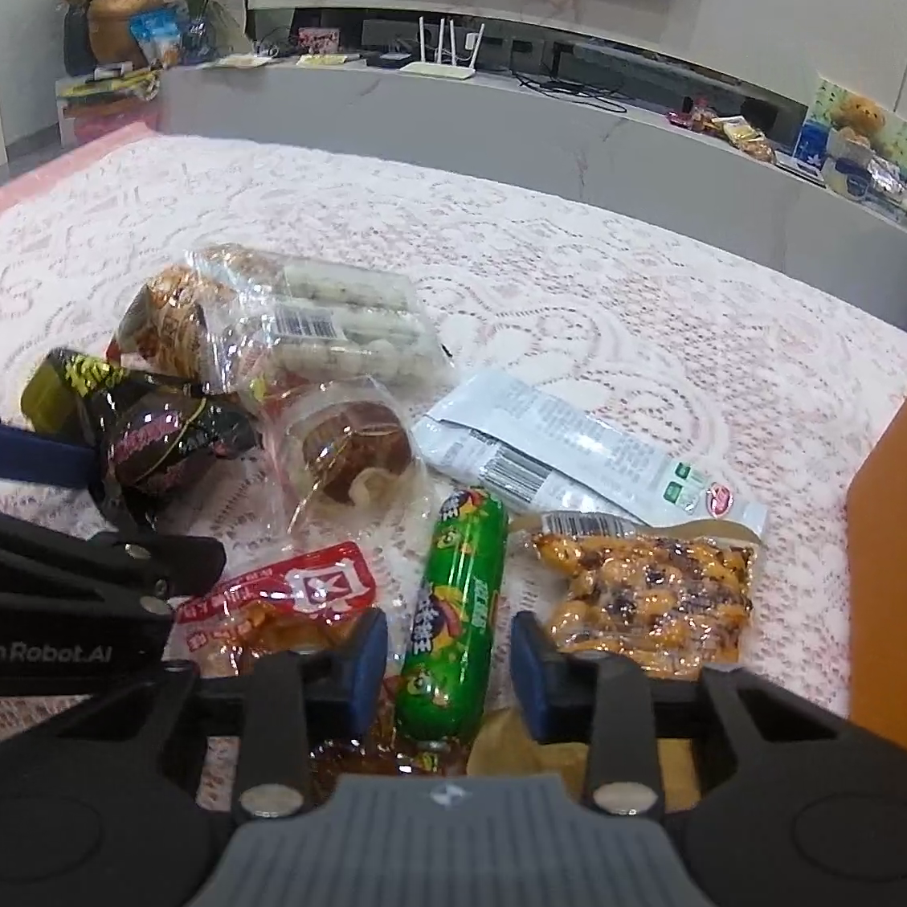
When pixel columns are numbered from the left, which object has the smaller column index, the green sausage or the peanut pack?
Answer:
the green sausage
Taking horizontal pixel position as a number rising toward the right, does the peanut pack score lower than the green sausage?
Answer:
no
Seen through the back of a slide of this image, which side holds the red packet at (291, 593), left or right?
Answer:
right
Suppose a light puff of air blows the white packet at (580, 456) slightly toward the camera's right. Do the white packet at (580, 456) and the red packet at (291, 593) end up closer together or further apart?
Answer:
further apart
